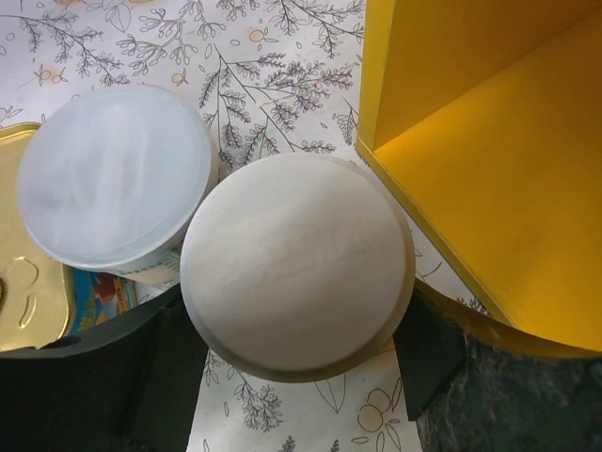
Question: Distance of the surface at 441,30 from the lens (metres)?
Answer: 0.123 m.

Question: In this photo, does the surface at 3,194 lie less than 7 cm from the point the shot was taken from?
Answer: No.

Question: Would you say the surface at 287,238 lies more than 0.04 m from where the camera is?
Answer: Yes.

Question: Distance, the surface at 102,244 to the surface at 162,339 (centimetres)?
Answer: 4.2 cm.

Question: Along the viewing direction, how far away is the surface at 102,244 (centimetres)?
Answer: 11.4 cm.

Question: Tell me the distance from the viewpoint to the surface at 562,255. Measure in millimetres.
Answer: 157 mm.

